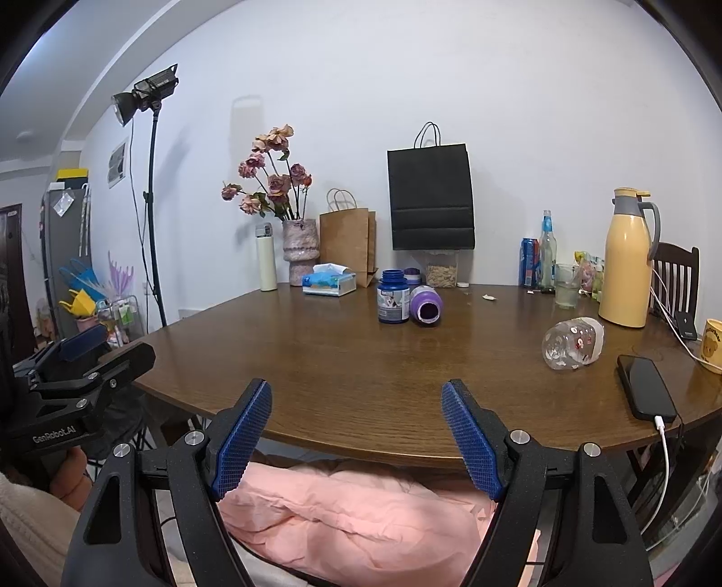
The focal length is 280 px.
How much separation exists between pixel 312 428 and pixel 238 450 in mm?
170

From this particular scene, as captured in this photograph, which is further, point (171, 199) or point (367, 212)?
point (171, 199)

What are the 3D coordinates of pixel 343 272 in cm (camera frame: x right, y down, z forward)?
(-3.8, -8.7, 79.2)

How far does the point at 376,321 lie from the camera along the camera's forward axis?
53.0 cm

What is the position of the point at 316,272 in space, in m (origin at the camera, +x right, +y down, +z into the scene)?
(-0.120, -0.090, 0.824)

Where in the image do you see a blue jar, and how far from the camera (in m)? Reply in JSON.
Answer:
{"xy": [394, 301], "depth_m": 0.508}

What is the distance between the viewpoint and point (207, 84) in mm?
912

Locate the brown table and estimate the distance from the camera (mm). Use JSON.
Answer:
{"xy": [361, 361], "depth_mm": 360}

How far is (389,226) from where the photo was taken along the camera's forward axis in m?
0.902

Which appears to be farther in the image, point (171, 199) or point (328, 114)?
point (171, 199)

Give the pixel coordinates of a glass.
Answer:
(567, 286)

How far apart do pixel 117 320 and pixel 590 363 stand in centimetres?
214.3

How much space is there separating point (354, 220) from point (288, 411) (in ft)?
2.389

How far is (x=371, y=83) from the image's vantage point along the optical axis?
0.759 meters

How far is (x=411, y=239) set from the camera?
2.606ft

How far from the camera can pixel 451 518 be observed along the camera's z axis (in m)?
0.137

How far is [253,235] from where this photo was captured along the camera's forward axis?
1.055 m

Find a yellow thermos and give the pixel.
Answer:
(627,262)

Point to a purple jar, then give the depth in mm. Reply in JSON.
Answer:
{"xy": [427, 305], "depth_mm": 482}

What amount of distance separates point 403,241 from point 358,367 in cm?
54.5

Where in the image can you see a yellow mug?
(713, 346)

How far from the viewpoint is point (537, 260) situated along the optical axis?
75.7 cm
